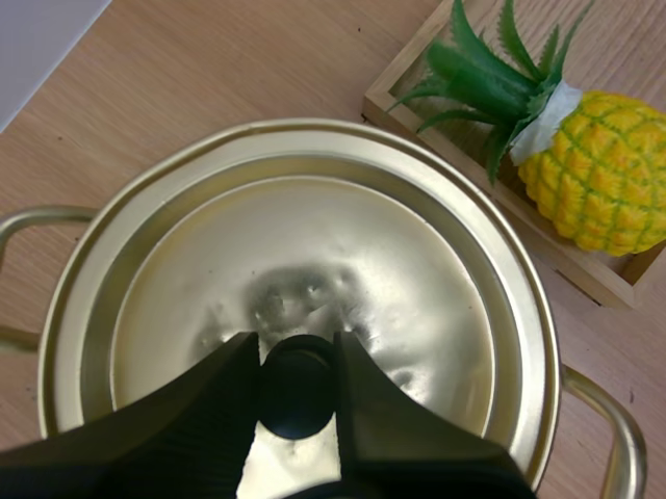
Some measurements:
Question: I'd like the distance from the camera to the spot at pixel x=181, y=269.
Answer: 14.3 cm

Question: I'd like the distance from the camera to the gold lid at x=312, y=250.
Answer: 14.3 cm

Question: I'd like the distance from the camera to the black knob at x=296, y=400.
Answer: 11.9 cm

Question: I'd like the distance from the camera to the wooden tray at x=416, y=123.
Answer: 18.7 cm

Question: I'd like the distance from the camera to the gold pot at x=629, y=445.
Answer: 11.6 cm

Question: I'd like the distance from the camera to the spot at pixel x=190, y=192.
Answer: 13.6 cm

